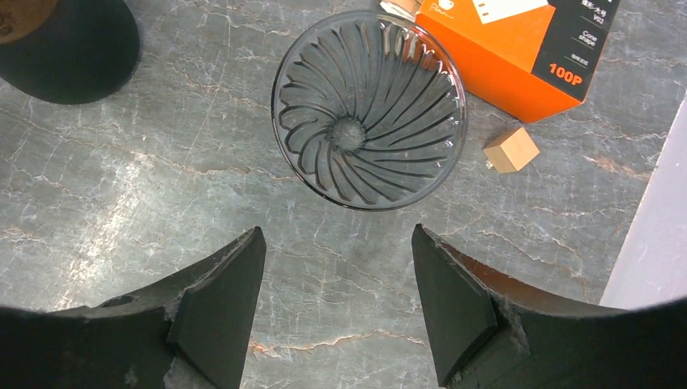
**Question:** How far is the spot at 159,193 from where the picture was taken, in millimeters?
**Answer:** 249 millimeters.

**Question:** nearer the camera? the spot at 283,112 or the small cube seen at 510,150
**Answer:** The spot at 283,112.

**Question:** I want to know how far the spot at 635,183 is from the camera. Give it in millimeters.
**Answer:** 315 millimeters.

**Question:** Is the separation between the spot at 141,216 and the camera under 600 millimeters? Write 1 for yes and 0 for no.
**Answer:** 1

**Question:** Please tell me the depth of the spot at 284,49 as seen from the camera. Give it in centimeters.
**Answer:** 27 centimeters.

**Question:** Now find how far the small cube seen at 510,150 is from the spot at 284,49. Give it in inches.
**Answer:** 7 inches.

